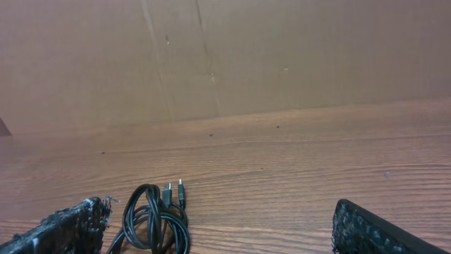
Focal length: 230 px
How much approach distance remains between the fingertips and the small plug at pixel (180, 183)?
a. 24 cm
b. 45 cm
a.
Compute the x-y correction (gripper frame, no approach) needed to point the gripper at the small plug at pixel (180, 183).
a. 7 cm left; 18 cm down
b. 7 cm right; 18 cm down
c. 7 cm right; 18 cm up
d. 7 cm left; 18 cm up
a.
